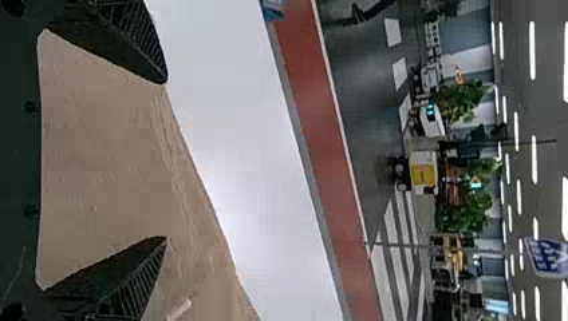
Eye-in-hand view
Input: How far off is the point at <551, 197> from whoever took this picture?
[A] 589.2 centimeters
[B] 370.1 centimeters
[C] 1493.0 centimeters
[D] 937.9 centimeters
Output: [A] 589.2 centimeters
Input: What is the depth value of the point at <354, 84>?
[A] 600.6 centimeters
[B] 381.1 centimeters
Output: [B] 381.1 centimeters
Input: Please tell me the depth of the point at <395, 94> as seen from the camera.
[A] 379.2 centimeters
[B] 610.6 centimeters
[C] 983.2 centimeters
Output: [B] 610.6 centimeters
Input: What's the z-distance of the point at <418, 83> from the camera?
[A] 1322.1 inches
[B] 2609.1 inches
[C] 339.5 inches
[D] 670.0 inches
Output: [C] 339.5 inches
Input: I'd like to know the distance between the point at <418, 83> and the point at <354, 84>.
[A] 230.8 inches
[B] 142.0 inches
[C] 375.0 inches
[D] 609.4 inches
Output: [A] 230.8 inches
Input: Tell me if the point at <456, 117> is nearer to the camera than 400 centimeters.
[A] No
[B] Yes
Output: [A] No
